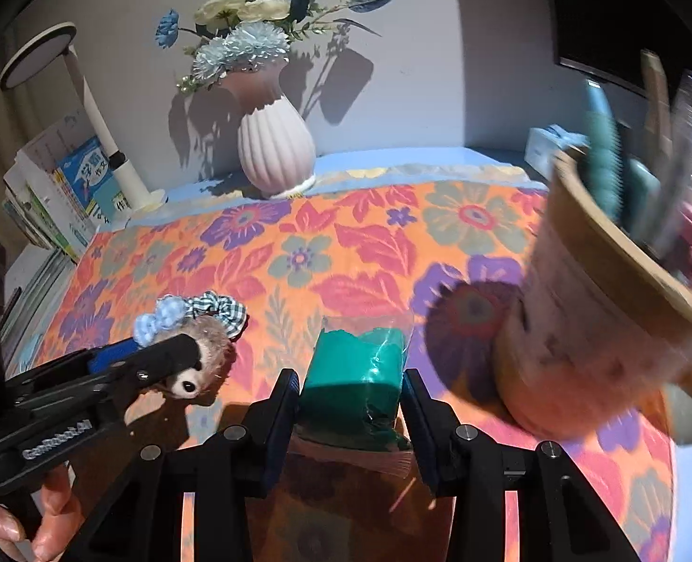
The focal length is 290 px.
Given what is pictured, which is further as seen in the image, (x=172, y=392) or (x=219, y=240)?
(x=219, y=240)

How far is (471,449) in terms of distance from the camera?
0.06 meters

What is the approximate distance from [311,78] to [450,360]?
40.4cm

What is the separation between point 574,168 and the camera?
0.07m

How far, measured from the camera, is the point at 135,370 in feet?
0.34

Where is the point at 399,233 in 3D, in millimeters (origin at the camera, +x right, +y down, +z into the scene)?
(47, -42, 252)

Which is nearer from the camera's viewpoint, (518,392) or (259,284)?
(518,392)

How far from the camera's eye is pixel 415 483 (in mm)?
119

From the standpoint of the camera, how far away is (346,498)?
0.392 ft

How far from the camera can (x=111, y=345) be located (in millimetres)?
134

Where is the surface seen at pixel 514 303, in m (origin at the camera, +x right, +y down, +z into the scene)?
(0.084, 0.010, 0.128)

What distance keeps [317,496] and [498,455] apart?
10.8 centimetres

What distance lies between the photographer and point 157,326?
0.14 meters

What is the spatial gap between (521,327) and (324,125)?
0.40 meters

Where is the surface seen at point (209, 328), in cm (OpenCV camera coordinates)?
(-8.0, 2.7, 15.5)

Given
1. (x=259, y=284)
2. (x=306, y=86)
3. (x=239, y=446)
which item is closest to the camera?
(x=239, y=446)

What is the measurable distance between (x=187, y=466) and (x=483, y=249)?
0.24m

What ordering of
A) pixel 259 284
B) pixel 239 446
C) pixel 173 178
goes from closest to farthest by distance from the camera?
pixel 239 446 < pixel 259 284 < pixel 173 178

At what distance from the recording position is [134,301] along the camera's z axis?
0.886 feet

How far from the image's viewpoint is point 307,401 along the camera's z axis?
102mm

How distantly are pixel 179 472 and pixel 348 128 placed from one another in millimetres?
448

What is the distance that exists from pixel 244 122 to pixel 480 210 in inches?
10.48

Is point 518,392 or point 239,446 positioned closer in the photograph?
point 239,446
